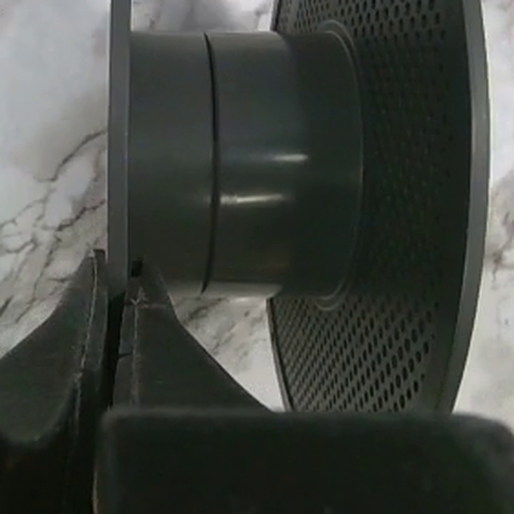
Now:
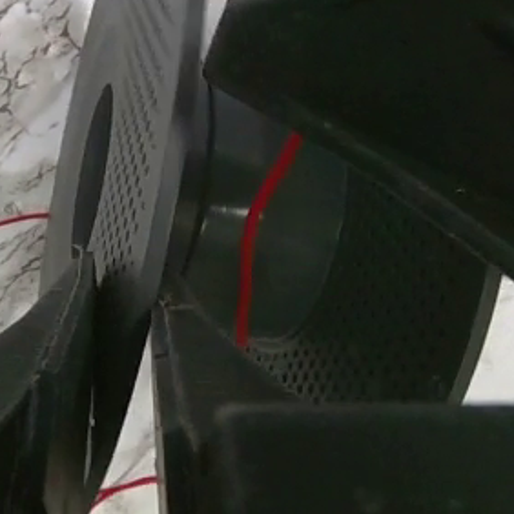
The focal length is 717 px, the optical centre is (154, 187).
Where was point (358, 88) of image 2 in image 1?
moved
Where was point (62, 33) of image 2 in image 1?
hidden
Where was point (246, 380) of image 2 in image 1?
on the gripper
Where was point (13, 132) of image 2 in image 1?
hidden
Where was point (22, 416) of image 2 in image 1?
on the gripper
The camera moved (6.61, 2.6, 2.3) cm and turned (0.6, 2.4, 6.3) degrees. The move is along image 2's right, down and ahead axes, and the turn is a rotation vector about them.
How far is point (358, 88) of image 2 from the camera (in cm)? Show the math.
Same point in image 1: it moved, so can't triangulate
Estimated depth ~ 9.0 cm
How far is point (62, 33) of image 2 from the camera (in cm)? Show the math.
Same point in image 1: hidden, so can't triangulate
Estimated depth ~ 30.8 cm
